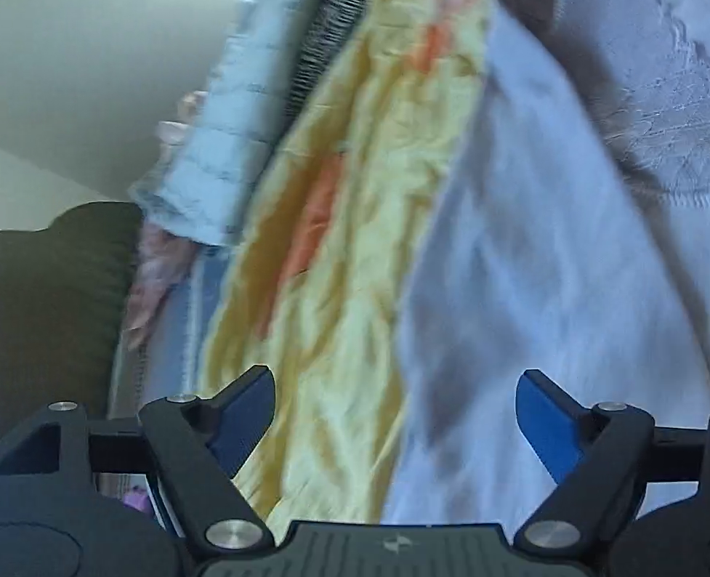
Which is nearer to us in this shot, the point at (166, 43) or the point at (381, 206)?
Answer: The point at (381, 206)
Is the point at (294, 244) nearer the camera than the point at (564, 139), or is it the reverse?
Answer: The point at (564, 139)
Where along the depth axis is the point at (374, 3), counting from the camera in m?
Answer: 0.486 m
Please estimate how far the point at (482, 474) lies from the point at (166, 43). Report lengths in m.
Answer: 1.906 m
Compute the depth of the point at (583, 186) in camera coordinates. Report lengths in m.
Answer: 0.194 m
